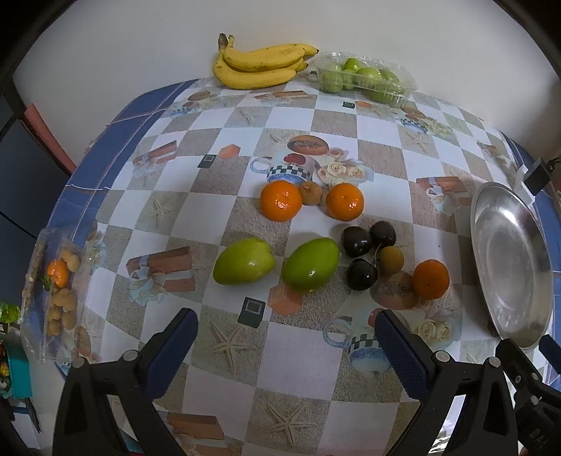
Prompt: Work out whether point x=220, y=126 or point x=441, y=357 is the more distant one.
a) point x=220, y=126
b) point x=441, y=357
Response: a)

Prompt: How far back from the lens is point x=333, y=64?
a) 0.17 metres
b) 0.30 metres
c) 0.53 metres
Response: b)

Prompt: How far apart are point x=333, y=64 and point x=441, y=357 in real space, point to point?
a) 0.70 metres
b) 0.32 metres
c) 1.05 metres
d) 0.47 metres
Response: d)

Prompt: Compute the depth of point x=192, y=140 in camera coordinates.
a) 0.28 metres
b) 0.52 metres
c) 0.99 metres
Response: a)

